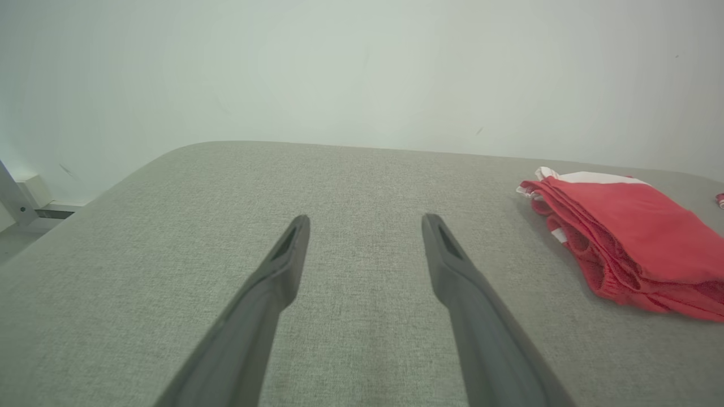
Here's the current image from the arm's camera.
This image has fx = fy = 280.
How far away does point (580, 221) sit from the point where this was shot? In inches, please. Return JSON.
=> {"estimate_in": 9.4}
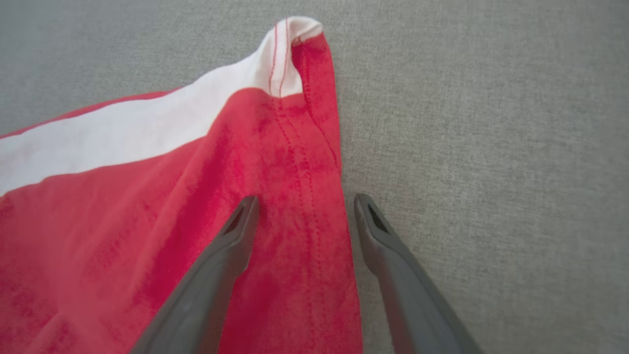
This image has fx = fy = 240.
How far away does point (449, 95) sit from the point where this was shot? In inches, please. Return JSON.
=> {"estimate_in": 4.5}
